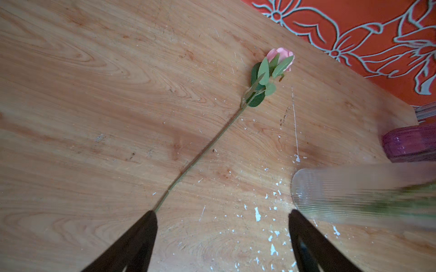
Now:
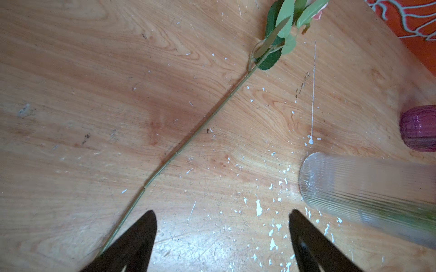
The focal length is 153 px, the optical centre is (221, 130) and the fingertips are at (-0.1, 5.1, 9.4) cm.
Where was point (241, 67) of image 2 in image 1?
[235, 105]
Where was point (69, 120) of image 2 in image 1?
[124, 143]
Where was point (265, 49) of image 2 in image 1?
[251, 93]
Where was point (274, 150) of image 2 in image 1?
[267, 166]
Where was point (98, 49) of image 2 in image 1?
[144, 100]
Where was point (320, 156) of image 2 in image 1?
[307, 170]
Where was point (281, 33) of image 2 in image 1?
[262, 82]
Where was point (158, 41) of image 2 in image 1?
[179, 93]
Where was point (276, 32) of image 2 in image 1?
[257, 81]
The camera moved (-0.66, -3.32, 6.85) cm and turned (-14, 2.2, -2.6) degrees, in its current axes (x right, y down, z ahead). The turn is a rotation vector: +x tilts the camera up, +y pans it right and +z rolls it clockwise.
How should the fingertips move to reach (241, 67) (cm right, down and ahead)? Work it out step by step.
In image 1: (235, 105)
Lens distortion: small
Without the rotation = (235, 105) rotated by (14, -2.2, 2.6) degrees = (232, 65)
Parallax in x = 232 - 241 = -9 px, too small to triangulate
Estimated depth: about 21.8 cm
Right of the camera: about 2.8 cm
Down from the camera: about -8.5 cm
From the fingertips = (right, down, depth) - fingertips = (2.8, -8.5, 21.8) - (-0.1, 5.1, 9.4) = (2.9, -13.6, 12.4) cm
Between the fingers? no
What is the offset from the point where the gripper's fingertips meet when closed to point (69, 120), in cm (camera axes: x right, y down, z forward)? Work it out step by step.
In image 1: (124, 143)
Lens distortion: small
Without the rotation = (124, 143) rotated by (14, -2.2, 2.6) degrees = (115, 100)
Parallax in x = 115 - 69 = 46 px
Pixels from centre = 115 - 221 = -106 px
Depth = (focal length * move right - pixels from centre * move ahead) / parallax = (153 * (-0.66) - (-106) * 6.85) / 46 = (-100.98 - (-726.1)) / 46 = 625.12 / 46 = 13.6 cm
Right of the camera = (x - centre x) * depth / focal length = (69 - 221) * 13.6 / 153 = -13.5 cm
Down from the camera = (y - centre y) * depth / focal length = (120 - 130) * 13.6 / 153 = -0.9 cm
From the fingertips = (right, down, depth) - fingertips = (-13.5, -0.9, 13.6) - (-0.1, 5.1, 9.4) = (-13.4, -6.0, 4.2) cm
Between the fingers? no
